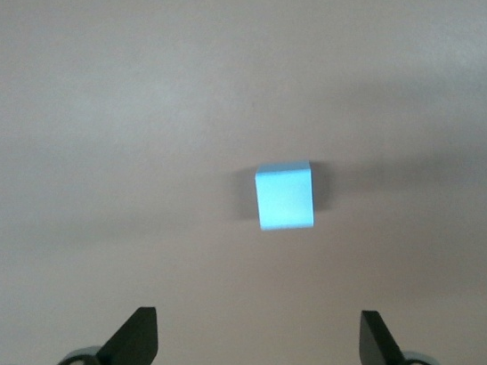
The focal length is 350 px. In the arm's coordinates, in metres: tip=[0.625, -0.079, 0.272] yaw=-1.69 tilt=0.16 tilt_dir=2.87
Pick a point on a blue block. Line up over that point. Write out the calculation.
Blue block: pixel (284, 195)
Spot straight below the gripper: (275, 209)
Error right in the picture: about 0.009 m
Error up in the picture: about 0.015 m
Picture right, in the arm's axes = (cos(yaw), sin(yaw)) = (cos(-1.69), sin(-1.69)) = (-0.119, -0.993)
Picture up, in the arm's axes = (-sin(yaw), cos(yaw)) = (0.993, -0.119)
Move = error right * picture right + error up * picture up = 0.009 * (-0.119, -0.993) + 0.015 * (0.993, -0.119) = (0.014, -0.011) m
Goal = tip + move = (0.625, -0.079) + (0.014, -0.011) = (0.639, -0.090) m
Distance to move = sqrt(0.014^2 + (-0.011)^2) = 0.018 m
Lined up already (within 0.02 m)? 0.018 < 0.02, so yes
